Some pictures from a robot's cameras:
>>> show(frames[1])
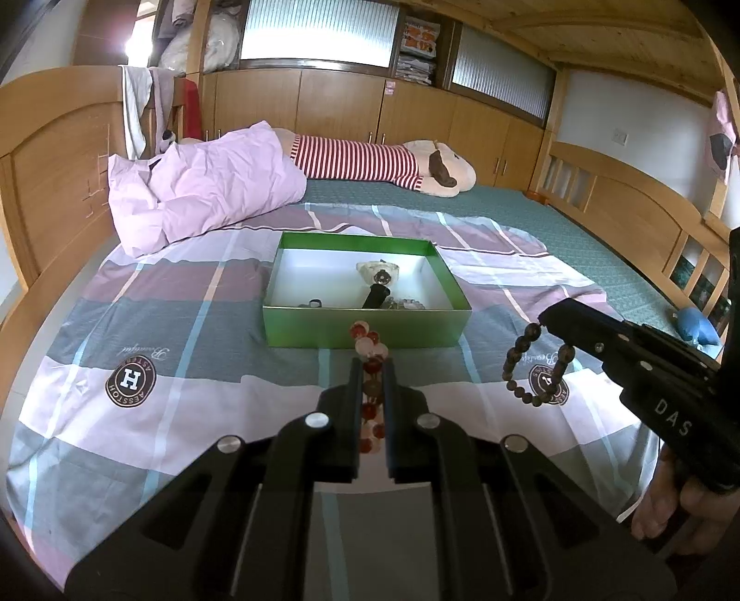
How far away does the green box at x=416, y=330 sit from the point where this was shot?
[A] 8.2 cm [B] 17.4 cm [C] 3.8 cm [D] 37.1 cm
D
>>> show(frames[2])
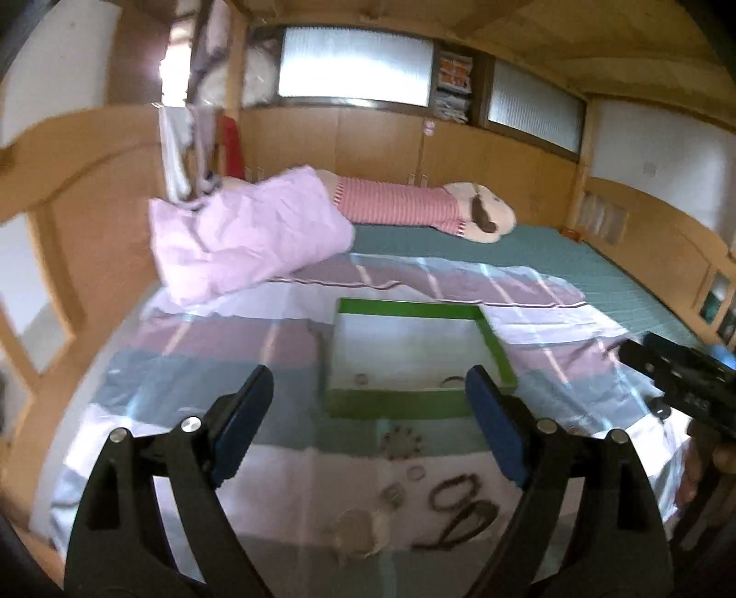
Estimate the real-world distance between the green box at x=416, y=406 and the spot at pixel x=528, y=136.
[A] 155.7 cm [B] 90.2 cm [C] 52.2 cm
A
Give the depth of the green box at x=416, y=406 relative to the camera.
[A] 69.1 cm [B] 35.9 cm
B
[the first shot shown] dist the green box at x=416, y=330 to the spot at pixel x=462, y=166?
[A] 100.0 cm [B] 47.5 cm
A
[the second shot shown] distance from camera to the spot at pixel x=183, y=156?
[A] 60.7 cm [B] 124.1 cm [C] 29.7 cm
A
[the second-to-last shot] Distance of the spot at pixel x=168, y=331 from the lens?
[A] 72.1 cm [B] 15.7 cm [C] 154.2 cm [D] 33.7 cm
D
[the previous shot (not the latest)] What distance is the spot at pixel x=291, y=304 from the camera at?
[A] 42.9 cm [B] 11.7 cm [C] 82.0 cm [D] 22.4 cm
A
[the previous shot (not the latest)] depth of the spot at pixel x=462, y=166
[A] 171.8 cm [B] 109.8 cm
B
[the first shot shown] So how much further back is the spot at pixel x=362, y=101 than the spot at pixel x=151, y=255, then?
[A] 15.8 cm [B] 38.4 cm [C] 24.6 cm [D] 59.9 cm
D
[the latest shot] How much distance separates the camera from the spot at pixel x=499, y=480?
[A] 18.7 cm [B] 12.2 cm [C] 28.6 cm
C
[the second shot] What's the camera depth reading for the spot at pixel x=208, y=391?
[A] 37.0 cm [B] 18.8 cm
A
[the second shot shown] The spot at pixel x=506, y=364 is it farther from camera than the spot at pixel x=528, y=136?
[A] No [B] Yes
A
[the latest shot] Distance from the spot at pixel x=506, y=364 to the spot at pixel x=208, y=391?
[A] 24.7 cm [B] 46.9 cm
B
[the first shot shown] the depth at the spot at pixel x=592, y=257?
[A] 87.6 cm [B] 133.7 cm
A
